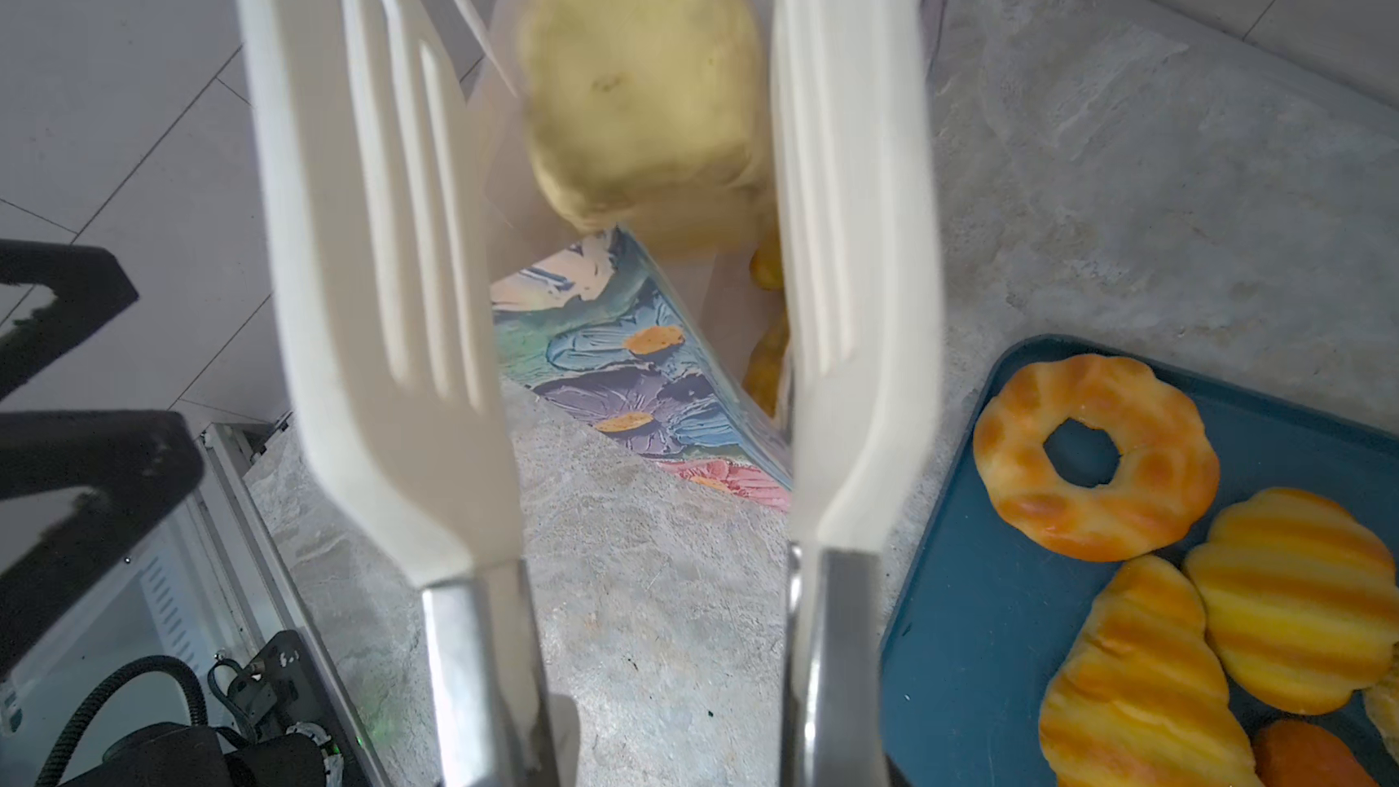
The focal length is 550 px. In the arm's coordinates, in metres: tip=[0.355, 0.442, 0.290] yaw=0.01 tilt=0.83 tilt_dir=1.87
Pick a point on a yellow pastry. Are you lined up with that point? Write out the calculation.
Yellow pastry: at (1146, 749)
Where the gripper would land if it went straight down: (780, 628)
Gap right in the picture ≈ 0.159 m
Gap up in the picture ≈ -0.043 m
Picture right, in the arm's axes = (cos(yaw), sin(yaw)) = (cos(0.01), sin(0.01)) = (1.000, 0.010)
Picture up, in the arm's axes = (-sin(yaw), cos(yaw)) = (-0.010, 1.000)
Move = gap right × picture right + gap up × picture up = 0.159 × (1.000, 0.010) + (-0.043) × (-0.010, 1.000) = (0.159, -0.041) m
Target = tip + move = (0.355, 0.442) + (0.159, -0.041) = (0.514, 0.401) m
Length of the move = √(0.159² + (-0.041)²) = 0.164 m
Lined up (within 0.02 m)? 0.164 ≥ 0.02, so no
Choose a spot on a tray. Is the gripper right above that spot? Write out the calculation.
Tray: at (994, 600)
Where the gripper would land if it went straight down: (780, 628)
Gap right in the picture ≈ 0.119 m
Gap up in the picture ≈ 0.015 m
Picture right, in the arm's axes = (cos(yaw), sin(yaw)) = (cos(0.01), sin(0.01)) = (1.000, 0.010)
Picture up, in the arm's axes = (-sin(yaw), cos(yaw)) = (-0.010, 1.000)
Move = gap right × picture right + gap up × picture up = 0.119 × (1.000, 0.010) + 0.015 × (-0.010, 1.000) = (0.119, 0.016) m
Target = tip + move = (0.355, 0.442) + (0.119, 0.016) = (0.474, 0.458) m
Length of the move = √(0.119² + 0.016²) = 0.120 m
Lined up (within 0.02 m)? 0.120 ≥ 0.02, so no
